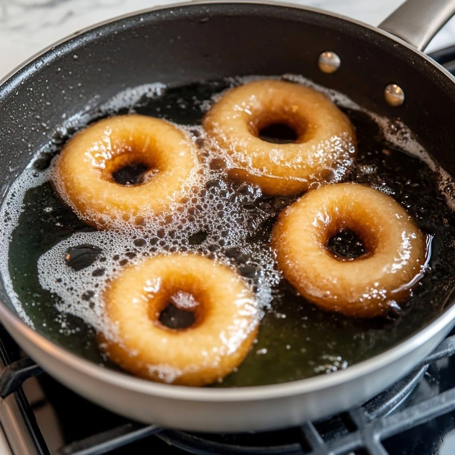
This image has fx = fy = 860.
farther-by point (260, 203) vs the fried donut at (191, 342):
3.6 in
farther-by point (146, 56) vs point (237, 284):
4.5 in
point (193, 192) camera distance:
21.3 in
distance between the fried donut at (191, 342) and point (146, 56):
9.4 in
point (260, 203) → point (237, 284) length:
2.9 in
